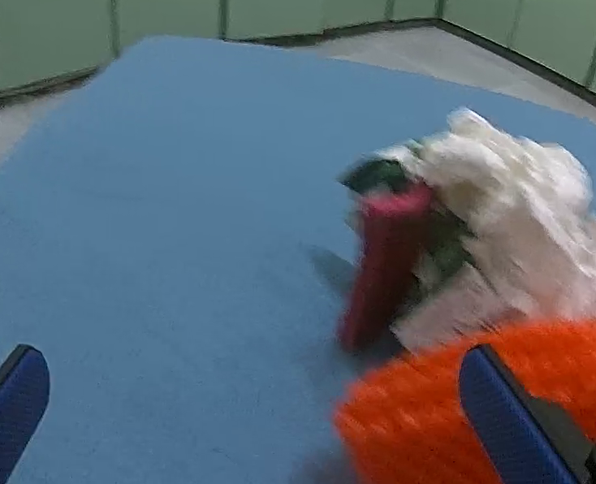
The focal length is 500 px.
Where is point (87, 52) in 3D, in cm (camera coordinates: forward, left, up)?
(142.8, 67.4, 61.0)

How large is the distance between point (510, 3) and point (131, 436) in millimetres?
2494

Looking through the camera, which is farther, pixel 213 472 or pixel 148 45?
pixel 148 45

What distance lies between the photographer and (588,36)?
1.827 m

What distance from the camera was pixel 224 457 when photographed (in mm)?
199

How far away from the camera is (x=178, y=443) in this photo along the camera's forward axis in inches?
7.91

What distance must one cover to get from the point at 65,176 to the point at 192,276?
141mm

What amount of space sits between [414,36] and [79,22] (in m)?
1.595

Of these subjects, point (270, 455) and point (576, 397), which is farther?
point (270, 455)

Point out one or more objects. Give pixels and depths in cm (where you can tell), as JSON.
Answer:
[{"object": "orange foam net", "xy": [423, 461]}, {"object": "blue table", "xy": [106, 250], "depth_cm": 28.3}, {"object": "dark red box", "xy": [378, 274], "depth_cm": 22.6}]

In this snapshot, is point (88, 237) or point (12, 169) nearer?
point (88, 237)

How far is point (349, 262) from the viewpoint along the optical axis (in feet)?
0.978

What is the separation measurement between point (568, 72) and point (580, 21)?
9.97 inches

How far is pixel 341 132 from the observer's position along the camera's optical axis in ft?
1.363

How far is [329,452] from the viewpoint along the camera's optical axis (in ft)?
0.675

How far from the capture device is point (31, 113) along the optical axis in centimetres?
136.5

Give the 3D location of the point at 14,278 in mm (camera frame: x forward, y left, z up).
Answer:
(257, 164, -23)

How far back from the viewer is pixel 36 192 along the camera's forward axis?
316 mm
